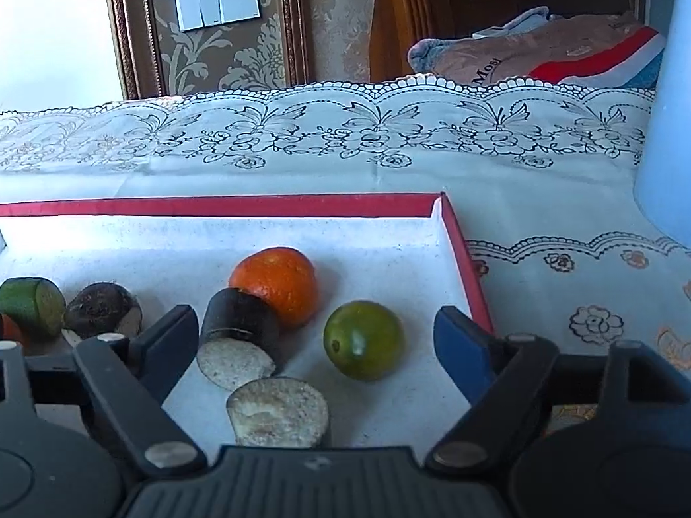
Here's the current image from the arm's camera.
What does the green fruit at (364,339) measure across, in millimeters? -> 35mm
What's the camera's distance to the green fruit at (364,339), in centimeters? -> 19.5cm
